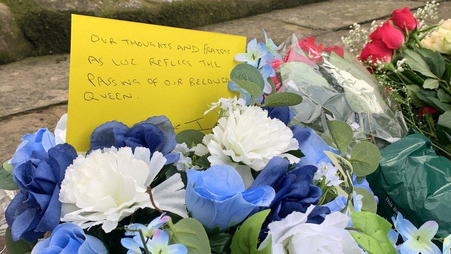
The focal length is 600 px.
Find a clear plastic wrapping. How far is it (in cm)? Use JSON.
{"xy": [336, 90], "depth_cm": 64.6}
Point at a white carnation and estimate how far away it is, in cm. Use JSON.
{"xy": [116, 187], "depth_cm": 42.3}
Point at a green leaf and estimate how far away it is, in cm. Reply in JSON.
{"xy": [344, 176], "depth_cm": 47.0}
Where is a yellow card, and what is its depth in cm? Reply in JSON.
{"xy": [144, 75], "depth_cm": 51.6}
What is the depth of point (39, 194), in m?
0.437
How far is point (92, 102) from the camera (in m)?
0.497
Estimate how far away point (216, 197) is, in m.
0.406
